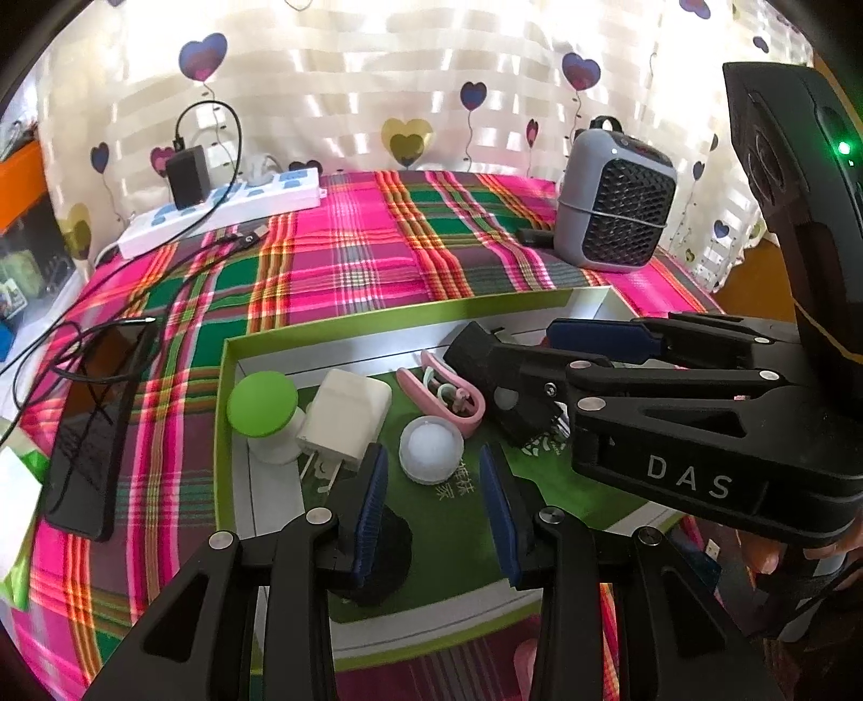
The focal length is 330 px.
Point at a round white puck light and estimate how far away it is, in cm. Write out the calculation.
Location: (432, 444)
Edge pixels: (431, 416), (431, 485)
Span in pixels = 485 - 416 = 69 px
Physical span ≈ 3.0 cm
Depth = focal length * physical span / span in pixels = 330 * 3.0 / 69 = 14.3 cm
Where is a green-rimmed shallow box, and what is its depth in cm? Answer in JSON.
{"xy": [453, 597], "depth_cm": 11.1}
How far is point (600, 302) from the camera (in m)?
0.21
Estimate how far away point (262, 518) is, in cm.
12.2
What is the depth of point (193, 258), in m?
0.24
